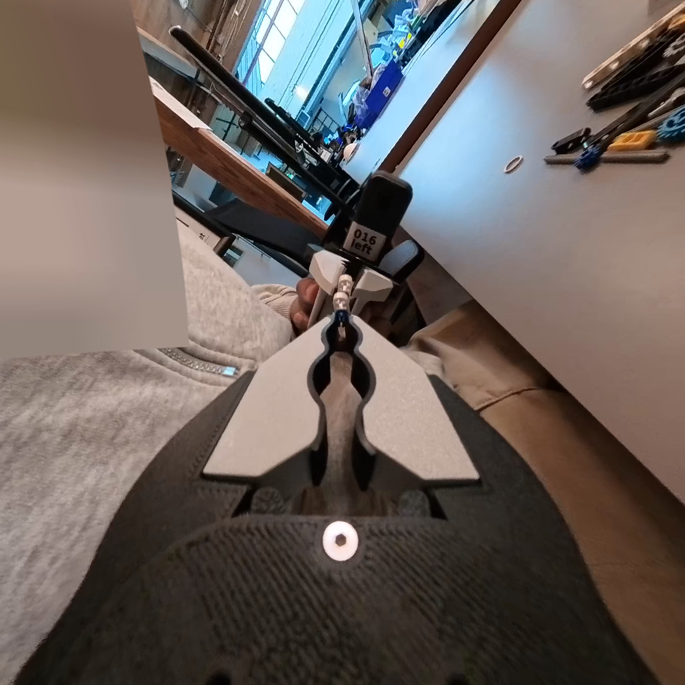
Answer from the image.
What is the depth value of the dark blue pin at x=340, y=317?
5.2 in.
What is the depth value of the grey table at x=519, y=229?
8.5 in.
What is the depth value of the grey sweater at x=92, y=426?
6.1 in.
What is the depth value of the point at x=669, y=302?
4.7 in.
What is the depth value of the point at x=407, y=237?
20.7 in.
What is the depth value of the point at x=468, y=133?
15.9 in.
